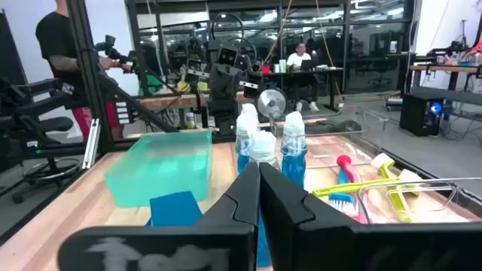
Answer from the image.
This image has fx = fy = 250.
In the gripper's forward direction, the gap from the tips to the bottle @ (294, 144) measures 0.230 meters.
From the hand's current position, the bottle @ (294, 144) is to the right.
